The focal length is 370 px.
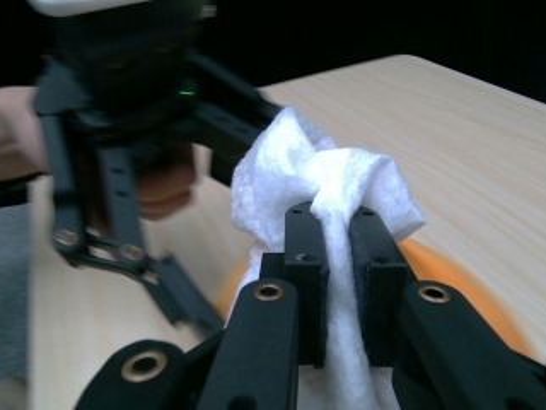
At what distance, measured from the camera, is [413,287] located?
2.69 inches

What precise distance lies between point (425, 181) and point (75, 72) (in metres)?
0.306

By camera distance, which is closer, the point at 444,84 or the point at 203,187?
the point at 203,187

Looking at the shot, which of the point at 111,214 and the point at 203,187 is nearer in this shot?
the point at 111,214

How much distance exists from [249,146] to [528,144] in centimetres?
37.2

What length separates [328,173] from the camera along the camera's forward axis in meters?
0.098

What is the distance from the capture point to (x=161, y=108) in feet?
0.520

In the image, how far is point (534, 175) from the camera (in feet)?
1.147

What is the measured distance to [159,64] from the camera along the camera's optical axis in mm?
159

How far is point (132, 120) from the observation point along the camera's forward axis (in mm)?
151

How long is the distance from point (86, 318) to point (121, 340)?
0.036 metres

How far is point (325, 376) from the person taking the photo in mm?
77

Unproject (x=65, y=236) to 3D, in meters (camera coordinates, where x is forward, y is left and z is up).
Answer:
(0.132, 0.072, -0.011)

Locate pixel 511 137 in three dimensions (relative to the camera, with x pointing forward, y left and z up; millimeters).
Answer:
(407, -271, 77)

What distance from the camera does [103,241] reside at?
5.45 inches

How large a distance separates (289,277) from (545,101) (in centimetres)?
174.8

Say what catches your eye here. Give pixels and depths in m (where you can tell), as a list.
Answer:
- ball (482, 296)
- crumpled white wipe (314, 171): 0.097 m

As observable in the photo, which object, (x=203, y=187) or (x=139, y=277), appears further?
(x=203, y=187)
